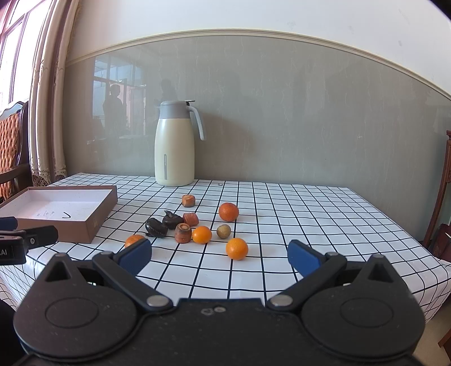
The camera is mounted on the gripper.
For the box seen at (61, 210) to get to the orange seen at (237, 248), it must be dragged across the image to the right.
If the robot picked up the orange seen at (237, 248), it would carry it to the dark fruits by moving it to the left in the frame.
